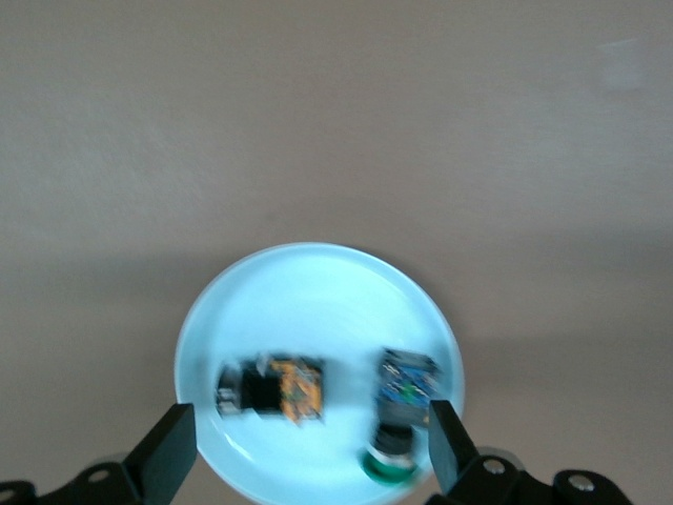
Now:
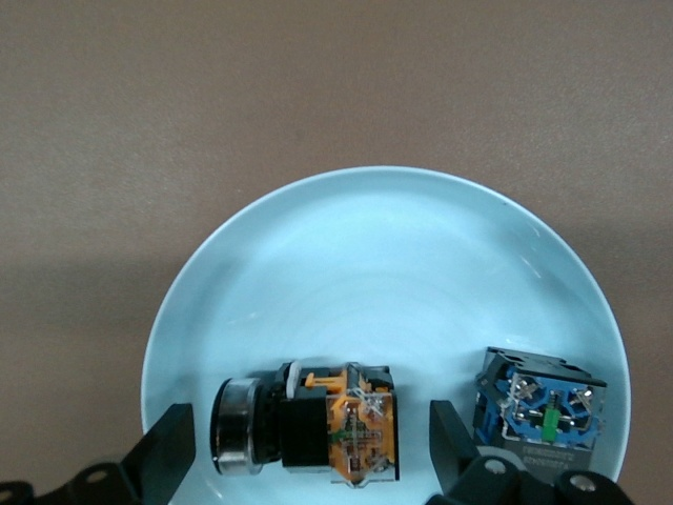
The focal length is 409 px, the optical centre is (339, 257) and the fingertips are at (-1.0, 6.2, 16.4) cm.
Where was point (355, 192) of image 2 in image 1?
[302, 255]
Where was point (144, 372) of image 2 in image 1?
[177, 360]
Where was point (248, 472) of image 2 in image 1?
[238, 418]
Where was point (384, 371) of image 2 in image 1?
[317, 360]
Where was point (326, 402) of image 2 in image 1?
[281, 379]
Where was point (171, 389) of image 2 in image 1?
[193, 369]
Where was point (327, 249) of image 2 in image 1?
[286, 287]
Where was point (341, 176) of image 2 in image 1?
[292, 248]
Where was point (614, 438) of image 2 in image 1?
[447, 394]
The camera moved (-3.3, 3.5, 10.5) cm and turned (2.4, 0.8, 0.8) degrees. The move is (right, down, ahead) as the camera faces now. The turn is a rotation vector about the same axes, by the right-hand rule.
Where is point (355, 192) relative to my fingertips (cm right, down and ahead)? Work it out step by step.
Same point in image 1: (302, 255)
Lens distortion: small
With the camera's turn undone = (302, 255) rotated by (-2.4, -0.8, -0.8) degrees = (296, 273)
Parallax in y = 273 - 192 = 81 px
Pixels from centre = 273 - 257 = 16 px
Depth = (focal length × move down - pixels from centre × move ahead) / parallax = (409 × 3.5 - 16 × 10.5) / 81 = (1431.5 - 168) / 81 = 1263.5 / 81 = 15.6 cm
Right of the camera = (x - centre x) × depth / focal length = (355 - 339) × 15.6 / 409 = 0.6 cm
Down from the camera = (y - centre y) × depth / focal length = (192 - 257) × 15.6 / 409 = -2.5 cm
Offset = (right, down, depth) - fingertips = (0.6, -2.5, 15.6) - (-1.0, 6.2, 16.4) = (1.6, -8.7, -0.8) cm
If I closed now, would that point be between the fingertips? no
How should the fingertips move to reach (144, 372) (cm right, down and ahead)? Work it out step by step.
Same point in image 1: (177, 360)
Lens distortion: small
With the camera's turn undone = (177, 360) rotated by (-2.4, -0.8, -0.8) degrees = (170, 381)
Parallax in x = 170 - 144 = 26 px
Pixels from centre = 170 - 339 = -169 px
Depth = (focal length × move right - pixels from centre × move ahead) / parallax = (409 × (-3.3) - (-169) × 10.5) / 26 = (-1349.7 - (-1774.5)) / 26 = 424.8 / 26 = 16.3 cm
Right of the camera = (x - centre x) × depth / focal length = (144 - 339) × 16.3 / 409 = -7.8 cm
Down from the camera = (y - centre y) × depth / focal length = (372 - 257) × 16.3 / 409 = 4.6 cm
Offset = (right, down, depth) - fingertips = (-7.8, 4.6, 16.3) - (-1.0, 6.2, 16.4) = (-6.8, -1.6, -0.1) cm
If I closed now, would that point be between the fingertips? no
